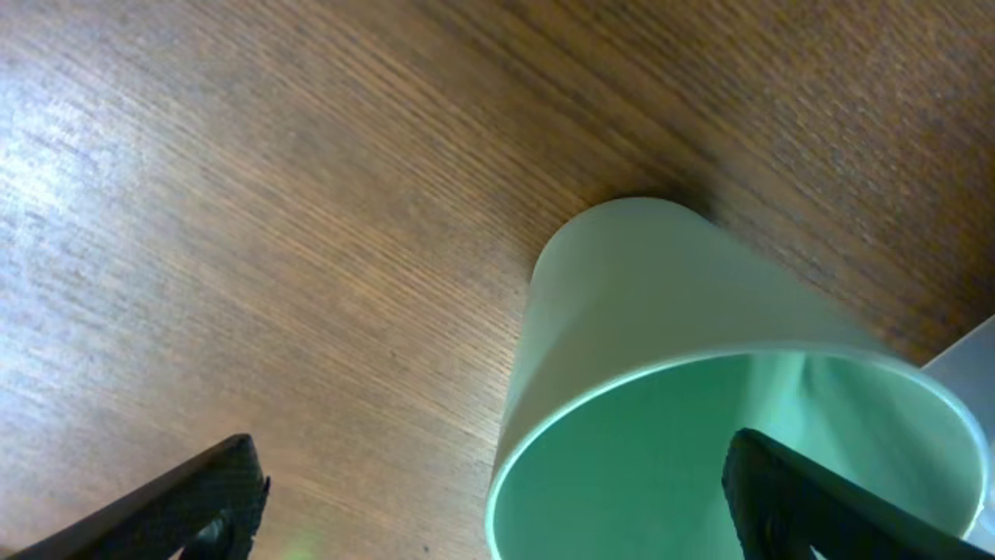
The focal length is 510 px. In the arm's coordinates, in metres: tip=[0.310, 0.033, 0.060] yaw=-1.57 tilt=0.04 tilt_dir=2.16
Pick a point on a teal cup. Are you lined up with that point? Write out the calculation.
Teal cup: at (681, 347)
Where the gripper would land: (494, 459)
Offset right in the image ≈ 0.025 m
Offset up in the image ≈ 0.036 m
Image right, in the arm's axes = (cos(yaw), sin(yaw)) = (cos(-1.57), sin(-1.57)) = (0.001, -1.000)
Image up, in the arm's axes = (-sin(yaw), cos(yaw)) = (1.000, 0.001)
Move = offset right × image right + offset up × image up = 0.025 × (0.001, -1.000) + 0.036 × (1.000, 0.001) = (0.036, -0.025) m
Target = tip + move = (0.310, 0.033) + (0.036, -0.025) = (0.346, 0.008) m
Distance to move = √(0.036² + (-0.025)²) = 0.044 m
Lined up (within 0.02 m)? 0.044 ≥ 0.02, so no
